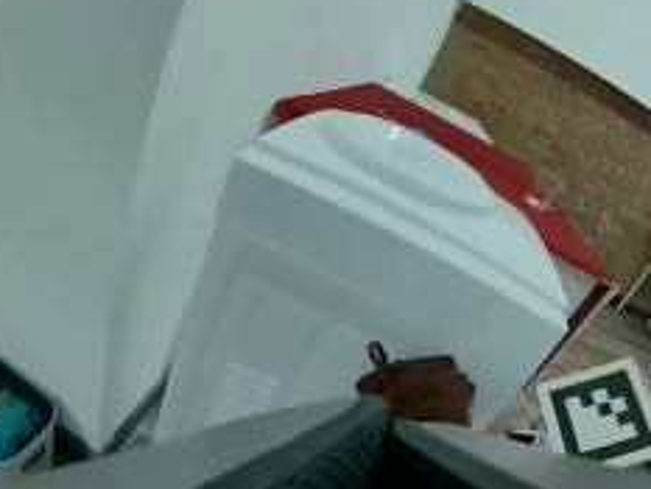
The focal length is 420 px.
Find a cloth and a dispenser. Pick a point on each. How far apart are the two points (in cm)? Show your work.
Cloth: pixel (426, 389), depth ≈ 30.9 cm
Dispenser: pixel (328, 255), depth ≈ 29.3 cm
Gap in the image plane ≈ 12.7 cm
Depth gap = 30.9 − 29.3 = 1.6 cm
Distance = √(gap in the image plane² + depth gap²) = √(12.7² + 1.6²) = 12.8 cm
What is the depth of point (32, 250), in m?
0.502
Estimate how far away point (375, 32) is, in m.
1.366
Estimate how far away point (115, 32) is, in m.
0.384
